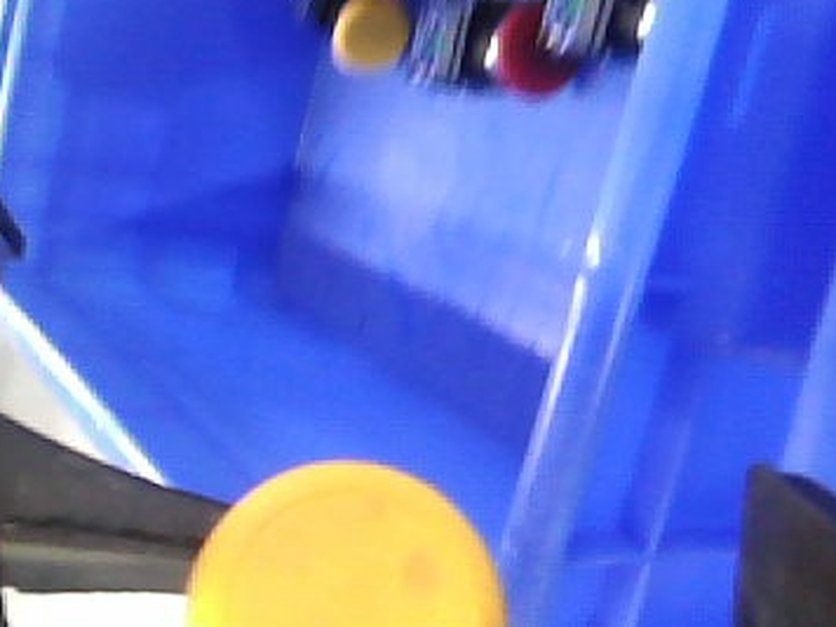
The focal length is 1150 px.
gripper tip distance to the yellow button located at [344, 623] ... 2.6 cm
